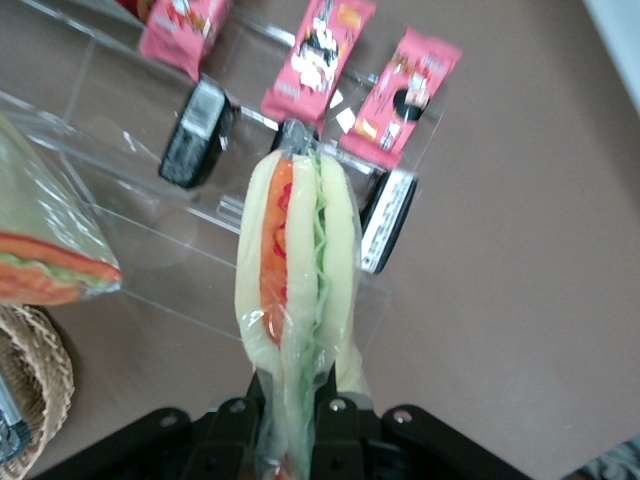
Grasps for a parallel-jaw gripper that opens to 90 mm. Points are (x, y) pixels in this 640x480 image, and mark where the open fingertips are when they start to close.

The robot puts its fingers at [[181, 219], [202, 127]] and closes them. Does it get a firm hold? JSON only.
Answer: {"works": false, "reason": "finger_hits_object"}

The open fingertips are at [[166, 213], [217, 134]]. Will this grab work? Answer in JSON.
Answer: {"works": false, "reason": "finger_hits_object"}

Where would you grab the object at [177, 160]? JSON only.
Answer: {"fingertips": [[172, 121], [241, 148]]}

